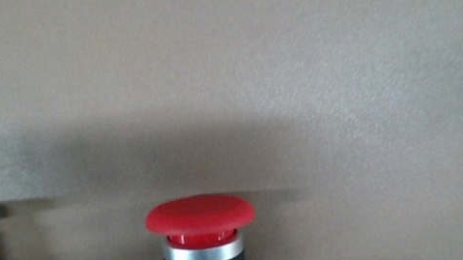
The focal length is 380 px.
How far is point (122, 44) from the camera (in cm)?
15.8
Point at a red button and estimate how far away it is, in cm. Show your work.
Position in the image: (206, 220)
Edge pixels: (153, 231), (253, 211)
Size in the image = √((253 − 153)² + (231 − 211)²) = 102 px
Actual size ≈ 3.7 cm
Depth = focal length × actual size / size in the image = 380 × 3.7 / 102 = 13.8 cm
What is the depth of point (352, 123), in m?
0.157
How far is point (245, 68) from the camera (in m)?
0.157
